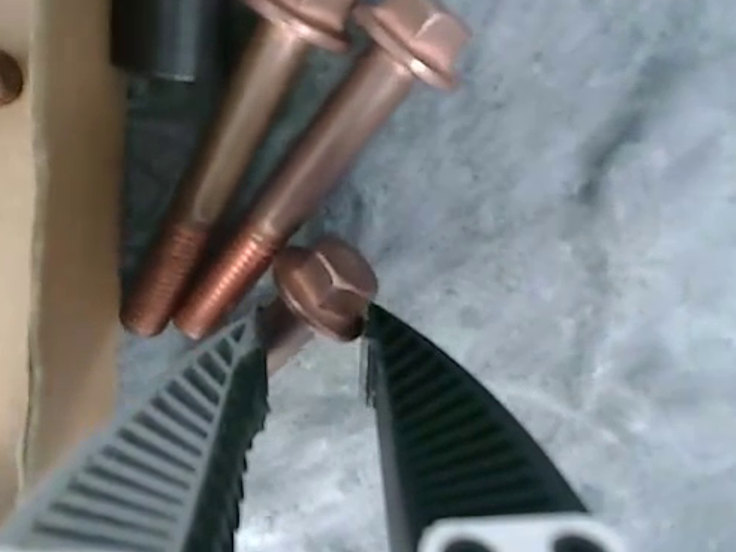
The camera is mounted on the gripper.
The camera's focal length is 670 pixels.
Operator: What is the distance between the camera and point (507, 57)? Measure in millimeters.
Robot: 124 mm
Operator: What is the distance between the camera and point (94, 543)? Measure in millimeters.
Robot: 79 mm
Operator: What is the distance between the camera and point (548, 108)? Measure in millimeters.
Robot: 127 mm
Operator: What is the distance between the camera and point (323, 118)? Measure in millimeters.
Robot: 126 mm
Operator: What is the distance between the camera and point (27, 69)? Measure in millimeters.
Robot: 133 mm
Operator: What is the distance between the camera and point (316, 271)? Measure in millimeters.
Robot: 121 mm
